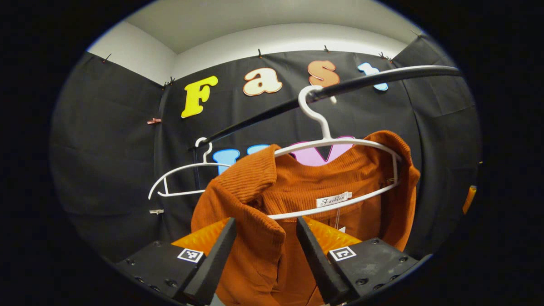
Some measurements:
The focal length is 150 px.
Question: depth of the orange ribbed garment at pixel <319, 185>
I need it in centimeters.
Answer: approximately 20.6 centimeters

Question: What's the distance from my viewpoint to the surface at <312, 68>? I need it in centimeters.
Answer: approximately 80.8 centimeters

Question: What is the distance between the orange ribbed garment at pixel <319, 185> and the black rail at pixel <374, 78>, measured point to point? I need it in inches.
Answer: approximately 7.6 inches

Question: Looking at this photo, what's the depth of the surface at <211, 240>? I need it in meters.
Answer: approximately 0.086 meters

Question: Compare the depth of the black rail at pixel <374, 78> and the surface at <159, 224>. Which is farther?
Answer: the surface at <159, 224>

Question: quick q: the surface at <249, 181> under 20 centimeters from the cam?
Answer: yes

